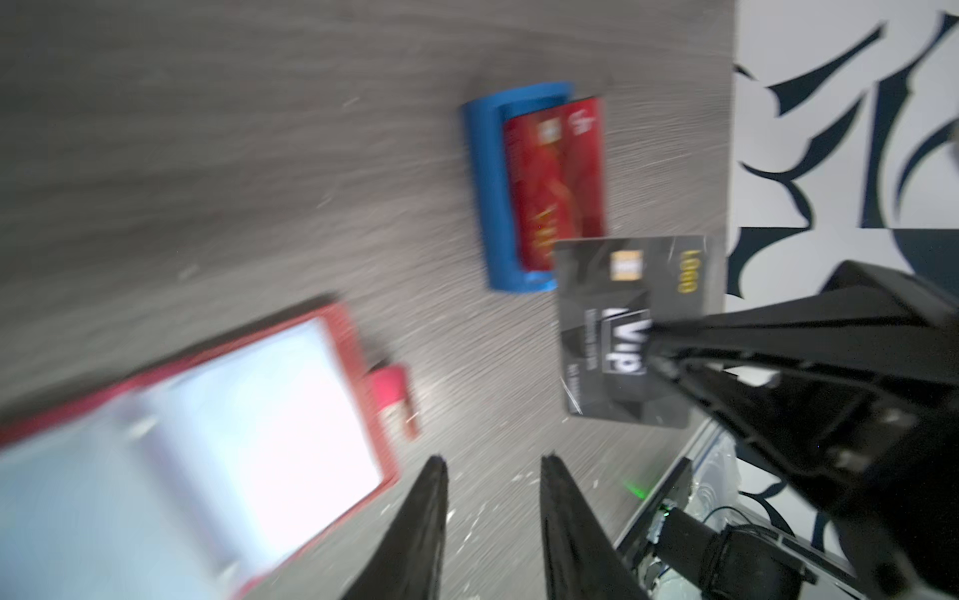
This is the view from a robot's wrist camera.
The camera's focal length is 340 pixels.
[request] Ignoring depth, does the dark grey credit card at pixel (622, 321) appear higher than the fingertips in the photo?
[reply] yes
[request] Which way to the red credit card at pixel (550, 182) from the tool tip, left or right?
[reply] right
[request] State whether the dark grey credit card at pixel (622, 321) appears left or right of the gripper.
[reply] right
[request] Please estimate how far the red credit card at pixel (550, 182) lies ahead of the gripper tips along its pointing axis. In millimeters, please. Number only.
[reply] 127
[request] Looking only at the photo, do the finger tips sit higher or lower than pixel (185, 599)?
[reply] higher
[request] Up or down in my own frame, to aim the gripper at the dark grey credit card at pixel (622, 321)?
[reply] up
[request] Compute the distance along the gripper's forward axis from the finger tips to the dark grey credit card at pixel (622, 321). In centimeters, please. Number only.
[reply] 4.3
